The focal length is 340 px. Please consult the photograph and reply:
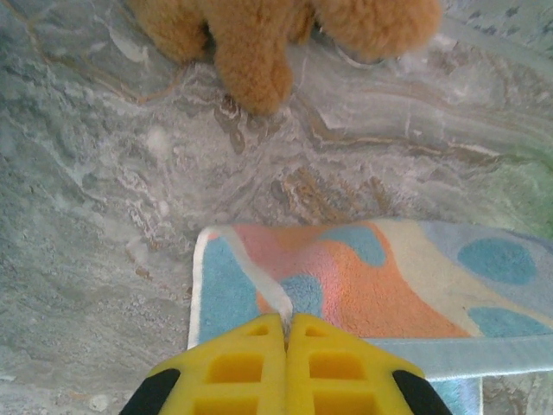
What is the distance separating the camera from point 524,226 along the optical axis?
33.7 centimetres

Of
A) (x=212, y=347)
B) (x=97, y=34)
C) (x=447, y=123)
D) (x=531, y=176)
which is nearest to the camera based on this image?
(x=212, y=347)

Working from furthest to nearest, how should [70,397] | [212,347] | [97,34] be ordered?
[97,34] → [70,397] → [212,347]

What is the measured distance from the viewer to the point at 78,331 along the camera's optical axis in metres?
0.209

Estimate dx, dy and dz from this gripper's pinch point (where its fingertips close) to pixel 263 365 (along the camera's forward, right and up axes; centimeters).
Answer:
(-2.5, -0.5, 0.4)

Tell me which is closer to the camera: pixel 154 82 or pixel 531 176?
pixel 154 82

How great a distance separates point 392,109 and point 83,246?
26.8cm

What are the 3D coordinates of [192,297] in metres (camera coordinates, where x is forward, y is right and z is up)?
(0.231, -0.060, -0.061)

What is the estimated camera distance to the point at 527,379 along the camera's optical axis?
31.6cm

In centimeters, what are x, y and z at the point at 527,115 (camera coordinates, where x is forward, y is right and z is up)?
(35.6, 26.2, 9.8)

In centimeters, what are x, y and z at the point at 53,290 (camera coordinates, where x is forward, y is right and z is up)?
(20.8, -14.1, -5.1)

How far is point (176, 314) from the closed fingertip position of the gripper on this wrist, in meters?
0.158

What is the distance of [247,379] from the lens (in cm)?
7.2

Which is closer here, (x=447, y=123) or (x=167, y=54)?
(x=167, y=54)

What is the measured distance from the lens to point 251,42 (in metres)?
0.203

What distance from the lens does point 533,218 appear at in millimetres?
342

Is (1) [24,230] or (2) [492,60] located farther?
(2) [492,60]

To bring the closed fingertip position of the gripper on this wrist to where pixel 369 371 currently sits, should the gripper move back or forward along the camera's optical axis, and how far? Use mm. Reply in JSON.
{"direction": "back", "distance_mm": 30}

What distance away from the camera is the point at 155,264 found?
22.8 cm

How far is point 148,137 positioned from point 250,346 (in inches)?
7.85

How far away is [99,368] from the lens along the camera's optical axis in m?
0.211

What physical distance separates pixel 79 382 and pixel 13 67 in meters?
0.203

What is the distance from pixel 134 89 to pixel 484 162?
31.9 centimetres

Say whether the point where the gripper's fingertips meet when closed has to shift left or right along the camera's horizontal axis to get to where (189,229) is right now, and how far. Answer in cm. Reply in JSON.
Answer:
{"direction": "left", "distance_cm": 6.5}

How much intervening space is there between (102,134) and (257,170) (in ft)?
0.359

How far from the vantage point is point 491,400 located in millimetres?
301

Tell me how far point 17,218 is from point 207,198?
0.116 metres
